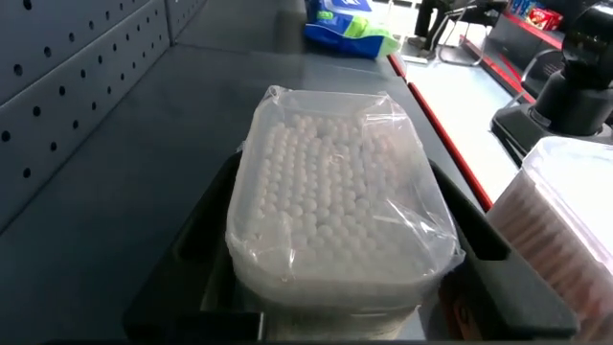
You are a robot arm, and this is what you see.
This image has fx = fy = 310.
[request] depth from camera for the point at (156, 152)
[reply] 21.6 centimetres.
[request] Which of the point at (96, 251) and the point at (13, 325) is at the front, depth-wise?
[reply] The point at (13, 325) is nearer.
[request] Which is nearest the camera out of the point at (97, 126) and the point at (351, 34)?
[reply] That would be the point at (97, 126).
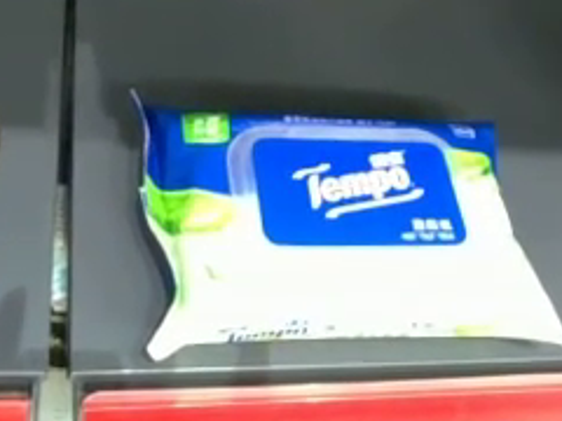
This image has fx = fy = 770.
[request] depth from camera for the point at (403, 251)
[reply] 34.2 centimetres.
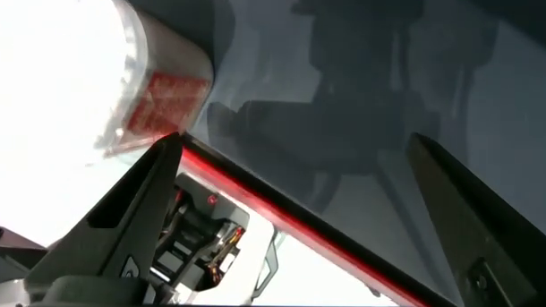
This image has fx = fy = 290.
[request] depth from camera for the point at (482, 224)
[reply] 7.7 centimetres.
